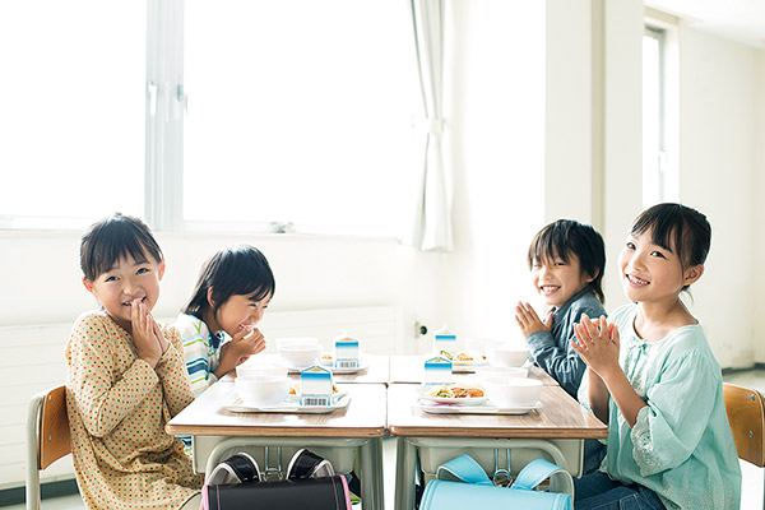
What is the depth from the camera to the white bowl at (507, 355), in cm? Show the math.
Opposite edges: (487, 353), (528, 357)
Physical span parallel to the image plane ≈ 12.2 cm
Span in pixels = √((528 - 487)² + (357 - 353)²) = 41 px
Focal length ≈ 620 px
Depth = focal length × physical span / span in pixels = 620 × 12.2 / 41 = 184.5 cm
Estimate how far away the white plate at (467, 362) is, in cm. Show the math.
Opposite edges: (452, 363), (487, 362)
Physical span parallel to the image plane ≈ 10.9 cm
Span in pixels = √((487 - 452)² + (363 - 362)²) = 35 px
Depth = focal length × physical span / span in pixels = 620 × 10.9 / 35 = 193.1 cm
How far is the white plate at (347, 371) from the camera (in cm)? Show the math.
Opposite edges: (321, 365), (367, 364)
Physical span parallel to the image plane ≈ 14.0 cm
Span in pixels = √((367 - 321)² + (365 - 364)²) = 46 px
Depth = focal length × physical span / span in pixels = 620 × 14.0 / 46 = 188.7 cm
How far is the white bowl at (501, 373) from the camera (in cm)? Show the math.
Opposite edges: (475, 374), (528, 370)
Physical span parallel to the image plane ≈ 13.2 cm
Span in pixels = √((528 - 475)² + (374 - 370)²) = 53 px
Depth = focal length × physical span / span in pixels = 620 × 13.2 / 53 = 154.4 cm
